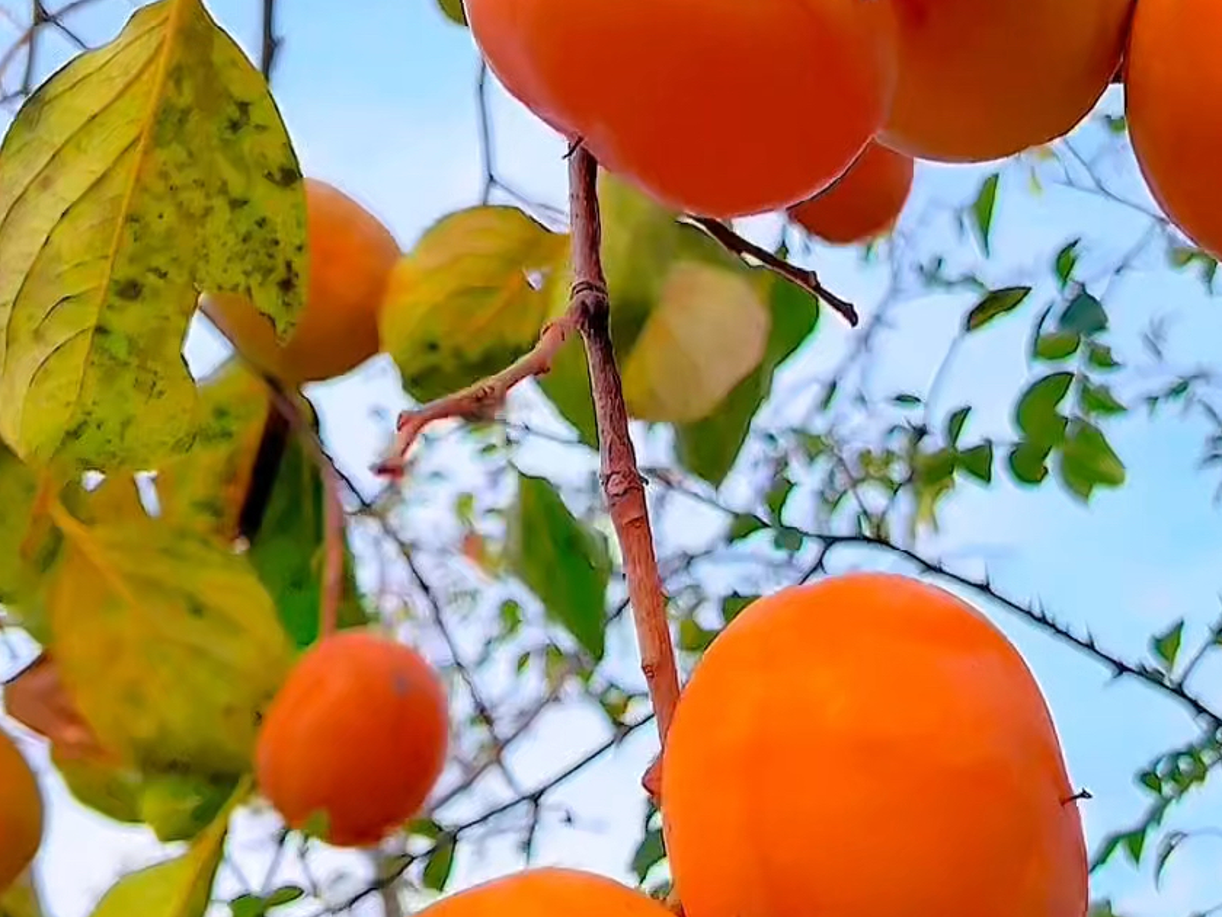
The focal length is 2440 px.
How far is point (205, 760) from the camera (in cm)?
52.1
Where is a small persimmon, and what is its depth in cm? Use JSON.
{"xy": [879, 839], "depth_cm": 30.5}
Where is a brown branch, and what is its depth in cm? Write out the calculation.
Pixel: (619, 450)
Endpoints: (570, 149), (655, 795)
Size in the image = √((655 − 570)² + (795 − 149)²) = 652 px
Actual size ≈ 8.8 cm
Distance = focal length × actual size ÷ size in the image = 2440 × 8.8 ÷ 652 = 32.9 cm
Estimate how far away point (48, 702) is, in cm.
55.7
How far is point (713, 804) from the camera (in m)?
0.311
